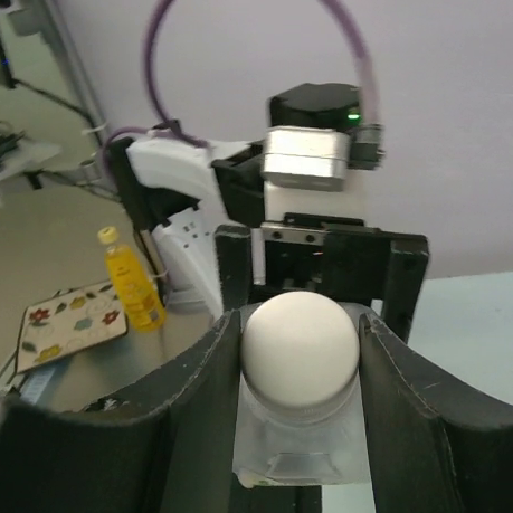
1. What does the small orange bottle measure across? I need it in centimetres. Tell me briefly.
6.2cm or so.
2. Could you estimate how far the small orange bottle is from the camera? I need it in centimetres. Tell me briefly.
Roughly 84.4cm.
